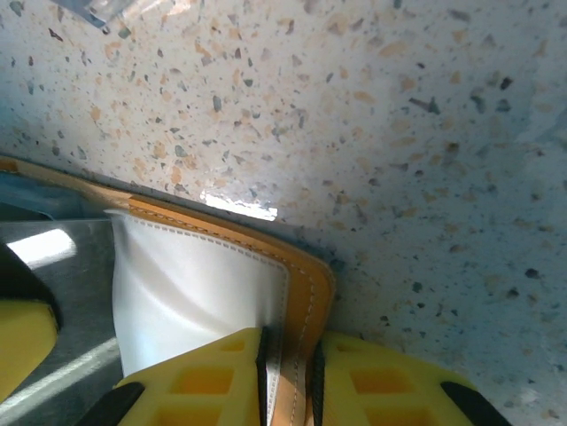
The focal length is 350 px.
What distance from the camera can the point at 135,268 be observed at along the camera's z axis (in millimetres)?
102

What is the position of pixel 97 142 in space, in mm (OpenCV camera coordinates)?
(-50, -20, 91)

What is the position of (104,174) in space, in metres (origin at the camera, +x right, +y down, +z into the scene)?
(-0.050, -0.012, 0.095)

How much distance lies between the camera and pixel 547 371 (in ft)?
0.24

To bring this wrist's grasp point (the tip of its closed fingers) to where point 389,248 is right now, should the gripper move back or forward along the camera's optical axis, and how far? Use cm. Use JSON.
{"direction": "back", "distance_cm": 1.9}

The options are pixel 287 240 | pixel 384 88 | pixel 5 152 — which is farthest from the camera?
pixel 5 152

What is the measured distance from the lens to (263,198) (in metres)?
0.08

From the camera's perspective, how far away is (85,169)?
9.7cm

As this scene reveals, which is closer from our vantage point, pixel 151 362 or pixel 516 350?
pixel 516 350

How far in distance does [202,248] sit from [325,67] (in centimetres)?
5.2

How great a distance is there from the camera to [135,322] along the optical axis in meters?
0.11

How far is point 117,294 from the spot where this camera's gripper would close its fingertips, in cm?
5.7

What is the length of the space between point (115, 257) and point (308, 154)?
0.07 metres

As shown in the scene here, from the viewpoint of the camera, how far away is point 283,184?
0.08 metres

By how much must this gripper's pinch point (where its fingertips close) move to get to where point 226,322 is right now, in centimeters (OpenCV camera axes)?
(-1.7, -0.6, 0.1)

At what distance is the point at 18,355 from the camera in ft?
0.28

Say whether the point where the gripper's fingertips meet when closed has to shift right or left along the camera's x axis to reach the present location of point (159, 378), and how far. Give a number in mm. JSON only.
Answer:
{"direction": "left", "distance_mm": 25}

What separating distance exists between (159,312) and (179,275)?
17 mm

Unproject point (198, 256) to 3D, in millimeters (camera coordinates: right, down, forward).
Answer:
(-23, 10, 91)

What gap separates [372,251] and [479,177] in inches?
1.00

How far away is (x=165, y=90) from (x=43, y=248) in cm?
5.4

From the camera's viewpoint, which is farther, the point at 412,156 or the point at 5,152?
the point at 5,152

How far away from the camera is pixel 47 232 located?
0.09m

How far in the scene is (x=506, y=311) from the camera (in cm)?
7.0

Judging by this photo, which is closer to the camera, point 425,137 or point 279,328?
point 425,137

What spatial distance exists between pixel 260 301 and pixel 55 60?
0.08 metres

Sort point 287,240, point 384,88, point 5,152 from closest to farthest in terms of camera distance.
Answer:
1. point 384,88
2. point 287,240
3. point 5,152
